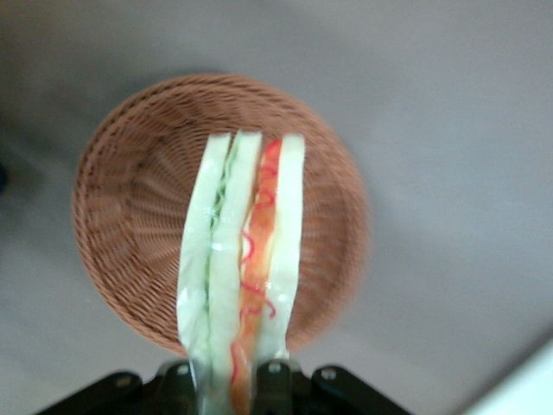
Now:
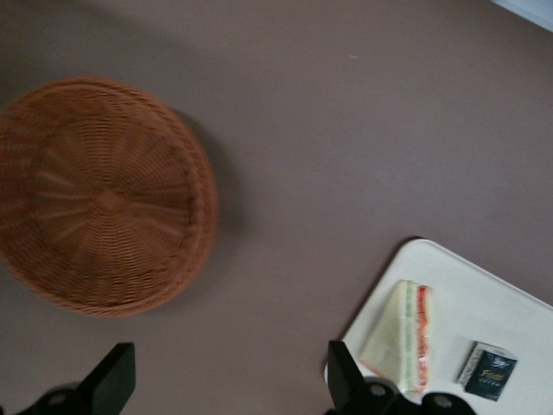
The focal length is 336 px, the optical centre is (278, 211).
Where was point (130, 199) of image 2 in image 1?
hidden
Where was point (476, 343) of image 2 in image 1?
out of view
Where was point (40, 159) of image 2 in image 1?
[145, 164]
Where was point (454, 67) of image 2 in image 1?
out of view
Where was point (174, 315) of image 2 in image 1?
hidden
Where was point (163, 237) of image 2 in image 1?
hidden
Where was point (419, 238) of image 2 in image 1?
out of view
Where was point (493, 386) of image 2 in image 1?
out of view
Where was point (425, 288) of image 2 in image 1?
out of view
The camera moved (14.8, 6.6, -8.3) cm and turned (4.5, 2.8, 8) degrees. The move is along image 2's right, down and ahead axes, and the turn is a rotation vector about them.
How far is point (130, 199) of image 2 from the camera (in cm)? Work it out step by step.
In image 1: hidden, so can't triangulate
Estimated depth ≈ 44.4 cm
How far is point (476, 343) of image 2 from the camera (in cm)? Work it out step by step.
In image 1: out of view, so can't triangulate
Estimated depth ≈ 49.4 cm
